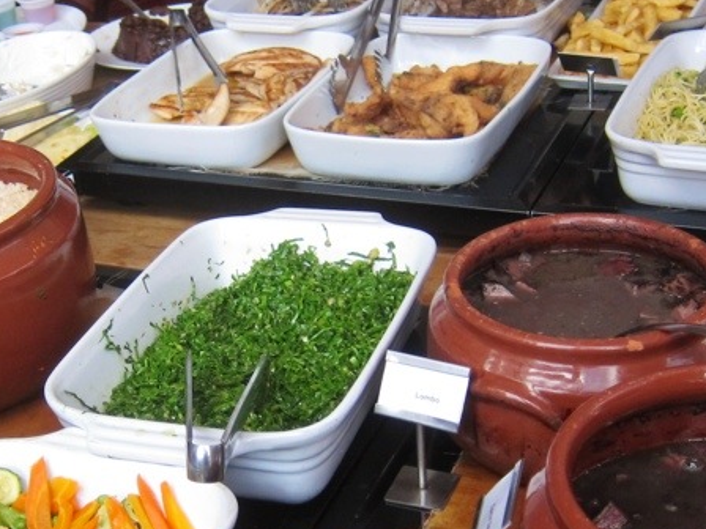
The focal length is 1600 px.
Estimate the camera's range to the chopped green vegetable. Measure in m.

1.46 m

